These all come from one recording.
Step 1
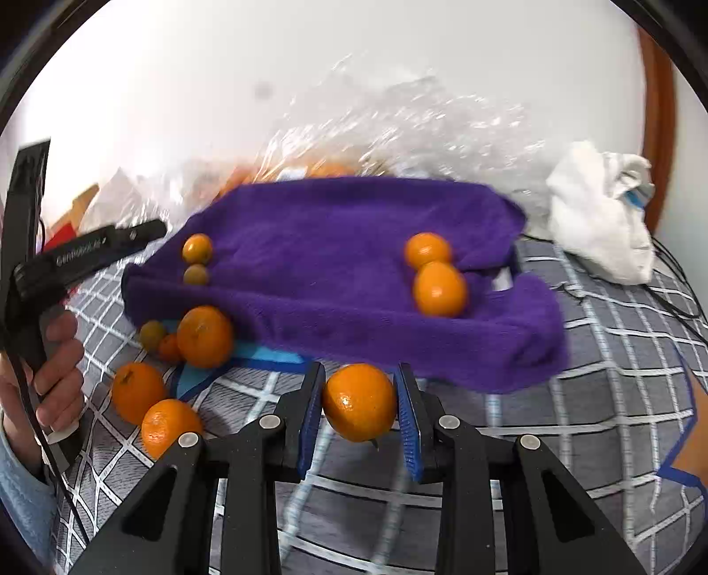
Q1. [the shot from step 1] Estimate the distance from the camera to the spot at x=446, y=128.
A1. 313 millimeters

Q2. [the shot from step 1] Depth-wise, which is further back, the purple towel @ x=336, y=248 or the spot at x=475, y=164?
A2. The spot at x=475, y=164

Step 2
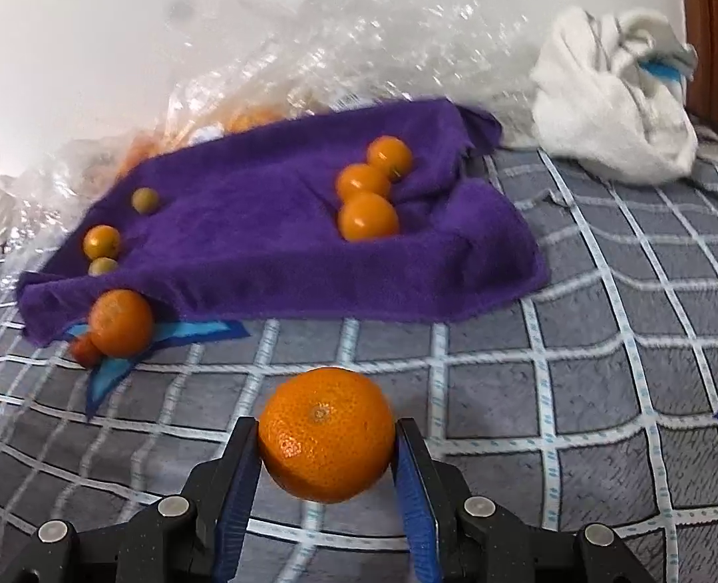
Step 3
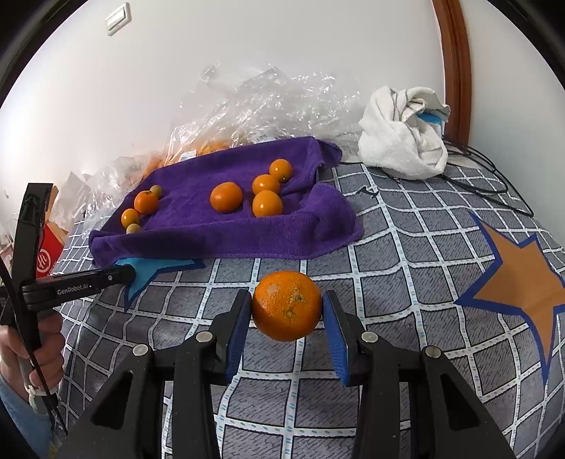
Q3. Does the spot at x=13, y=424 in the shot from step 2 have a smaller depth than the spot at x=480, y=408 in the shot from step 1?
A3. No

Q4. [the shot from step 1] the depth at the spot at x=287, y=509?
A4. 101 millimeters

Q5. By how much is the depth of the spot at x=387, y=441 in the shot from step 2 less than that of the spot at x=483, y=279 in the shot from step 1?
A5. 79 millimeters

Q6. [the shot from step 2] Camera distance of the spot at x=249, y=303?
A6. 216 millimeters

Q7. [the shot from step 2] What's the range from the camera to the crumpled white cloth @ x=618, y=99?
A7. 209 millimeters

